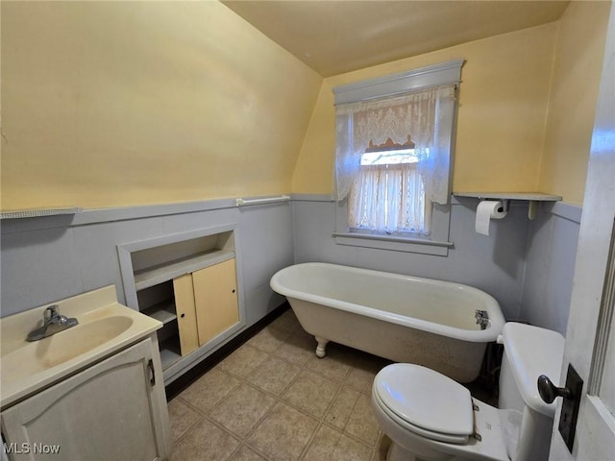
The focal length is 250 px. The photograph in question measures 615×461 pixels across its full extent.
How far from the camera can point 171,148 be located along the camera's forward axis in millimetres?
1568

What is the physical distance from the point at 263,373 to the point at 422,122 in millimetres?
2371

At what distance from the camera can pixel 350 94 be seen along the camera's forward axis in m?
2.28

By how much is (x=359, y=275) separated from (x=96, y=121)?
2.20 meters

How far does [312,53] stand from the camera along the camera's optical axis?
190cm

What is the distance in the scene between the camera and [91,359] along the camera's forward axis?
969 millimetres

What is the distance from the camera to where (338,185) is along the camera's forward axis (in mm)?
2477

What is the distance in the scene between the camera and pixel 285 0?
4.40 feet

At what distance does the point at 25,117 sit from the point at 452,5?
2.18 meters

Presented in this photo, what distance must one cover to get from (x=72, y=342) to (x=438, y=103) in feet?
9.09

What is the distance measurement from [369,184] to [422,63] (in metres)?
1.03

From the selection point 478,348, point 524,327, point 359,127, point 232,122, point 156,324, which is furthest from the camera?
point 359,127

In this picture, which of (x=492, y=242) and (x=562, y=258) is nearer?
(x=562, y=258)

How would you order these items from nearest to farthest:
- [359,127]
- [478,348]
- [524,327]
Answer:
1. [524,327]
2. [478,348]
3. [359,127]

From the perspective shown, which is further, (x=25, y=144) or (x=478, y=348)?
(x=478, y=348)

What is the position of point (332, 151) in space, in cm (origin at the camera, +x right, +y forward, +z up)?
(26, 253, 81)

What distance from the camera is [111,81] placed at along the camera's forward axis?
117cm

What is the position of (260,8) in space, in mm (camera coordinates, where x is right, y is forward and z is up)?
(-260, 1382, 1240)

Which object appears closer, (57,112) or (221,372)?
(57,112)

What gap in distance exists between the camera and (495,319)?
1562 millimetres

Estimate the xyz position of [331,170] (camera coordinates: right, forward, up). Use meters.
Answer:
(0.25, 2.58, 0.63)

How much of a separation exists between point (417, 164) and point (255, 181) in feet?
4.79

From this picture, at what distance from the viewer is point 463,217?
2.05 metres
